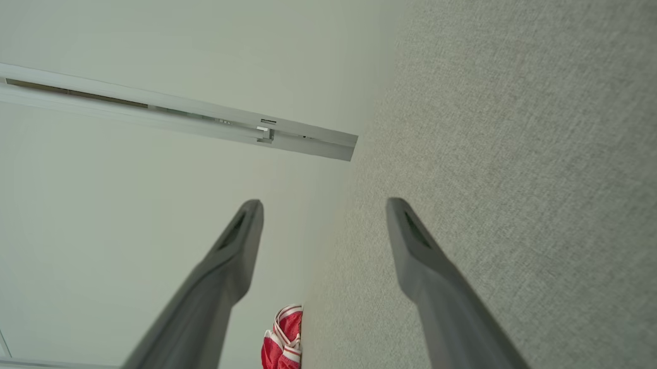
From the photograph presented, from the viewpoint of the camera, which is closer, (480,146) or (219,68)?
(480,146)

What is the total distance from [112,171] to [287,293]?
632 mm

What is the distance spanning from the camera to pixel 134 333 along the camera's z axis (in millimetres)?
1022

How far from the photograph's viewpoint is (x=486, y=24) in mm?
209

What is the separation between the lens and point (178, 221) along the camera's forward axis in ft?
2.74

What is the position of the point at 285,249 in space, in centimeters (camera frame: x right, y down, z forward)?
(-12.9, 19.6, 93.5)

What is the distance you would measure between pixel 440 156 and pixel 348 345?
0.747 ft

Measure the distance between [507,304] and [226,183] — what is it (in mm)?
734

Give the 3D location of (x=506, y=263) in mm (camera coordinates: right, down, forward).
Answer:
(94, 42, 167)

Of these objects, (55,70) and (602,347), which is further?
(55,70)

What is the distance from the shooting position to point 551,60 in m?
0.16

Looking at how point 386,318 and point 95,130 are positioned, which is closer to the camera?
point 386,318

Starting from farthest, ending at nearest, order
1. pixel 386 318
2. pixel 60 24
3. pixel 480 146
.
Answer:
pixel 60 24 → pixel 386 318 → pixel 480 146

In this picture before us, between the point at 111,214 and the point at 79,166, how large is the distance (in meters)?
0.15

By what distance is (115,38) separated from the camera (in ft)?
1.98

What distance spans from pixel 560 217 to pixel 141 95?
2.525 ft

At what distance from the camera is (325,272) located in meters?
0.47

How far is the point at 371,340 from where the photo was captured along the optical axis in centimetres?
28.9

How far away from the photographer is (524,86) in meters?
0.17

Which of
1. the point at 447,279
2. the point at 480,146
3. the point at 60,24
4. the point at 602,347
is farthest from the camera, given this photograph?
the point at 60,24

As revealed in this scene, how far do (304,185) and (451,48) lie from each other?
0.62m

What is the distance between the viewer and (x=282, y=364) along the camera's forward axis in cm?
51.7

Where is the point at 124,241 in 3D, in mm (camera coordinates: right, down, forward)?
(-575, 161, 842)
